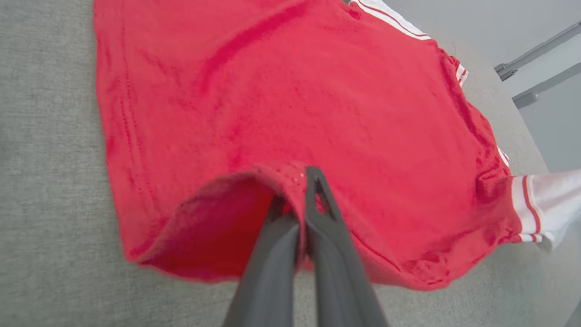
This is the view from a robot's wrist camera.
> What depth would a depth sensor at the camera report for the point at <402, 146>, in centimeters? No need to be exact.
around 28 centimetres
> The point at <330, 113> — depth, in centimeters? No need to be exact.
around 25 centimetres
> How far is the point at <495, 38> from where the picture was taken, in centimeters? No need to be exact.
around 92 centimetres
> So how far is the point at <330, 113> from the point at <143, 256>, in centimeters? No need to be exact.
around 17 centimetres
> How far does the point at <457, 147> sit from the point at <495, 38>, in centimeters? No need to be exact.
around 86 centimetres
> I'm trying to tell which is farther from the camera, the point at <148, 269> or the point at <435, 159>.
the point at <435, 159>
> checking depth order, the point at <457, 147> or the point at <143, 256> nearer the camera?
the point at <143, 256>
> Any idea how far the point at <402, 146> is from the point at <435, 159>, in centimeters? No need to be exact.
around 5 centimetres
